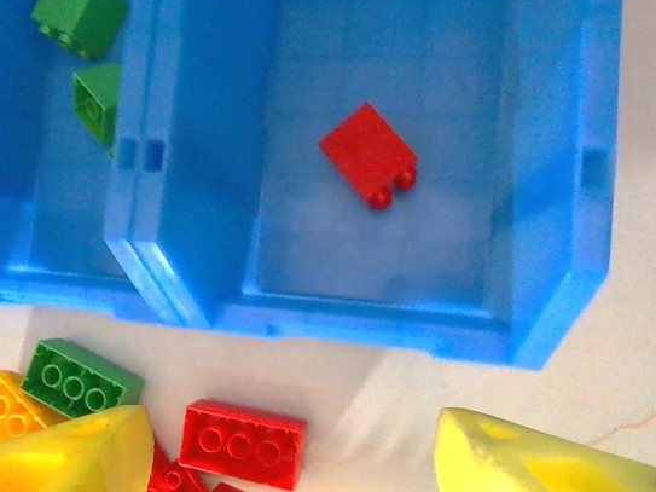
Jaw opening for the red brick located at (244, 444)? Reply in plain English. The breadth of the red brick located at (244, 444) is about 0.035 meters.
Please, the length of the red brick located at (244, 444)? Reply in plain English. A ruler laid along the red brick located at (244, 444) would read about 0.064 meters.
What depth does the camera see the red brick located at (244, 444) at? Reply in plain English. The camera sees the red brick located at (244, 444) at a depth of 0.247 meters.
